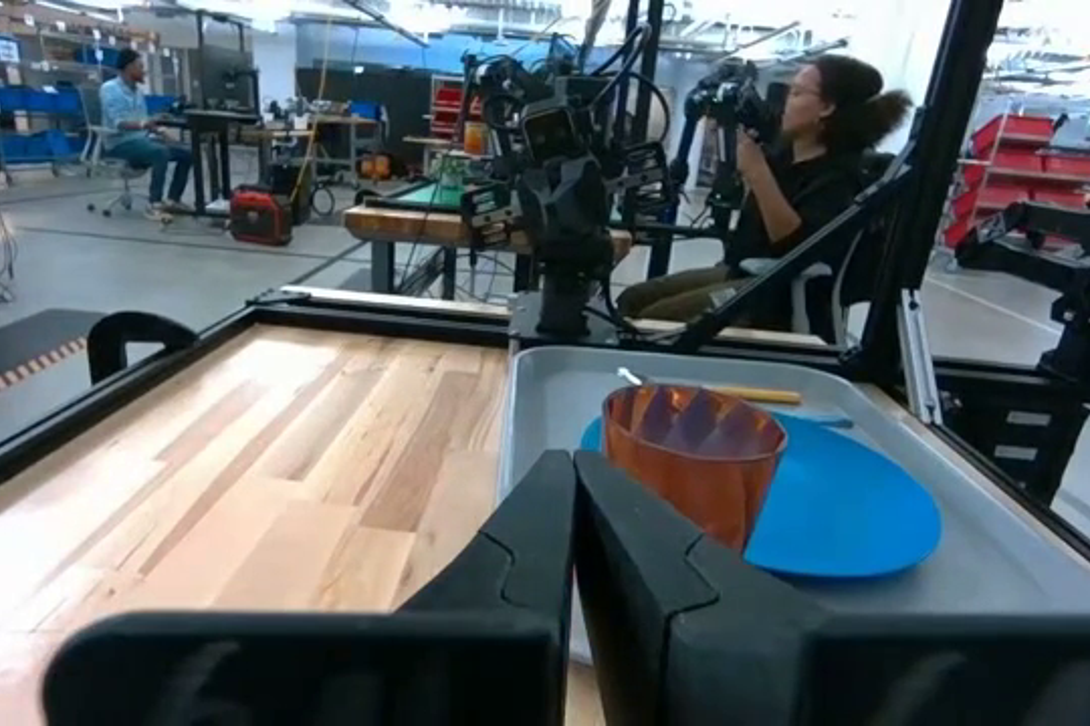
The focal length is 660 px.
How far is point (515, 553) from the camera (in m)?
0.068
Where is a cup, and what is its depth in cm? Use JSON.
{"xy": [681, 424], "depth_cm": 35.3}
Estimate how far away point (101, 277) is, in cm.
389.6
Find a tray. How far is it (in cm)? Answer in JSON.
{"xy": [1000, 567], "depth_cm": 41.7}
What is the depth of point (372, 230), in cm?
177.8
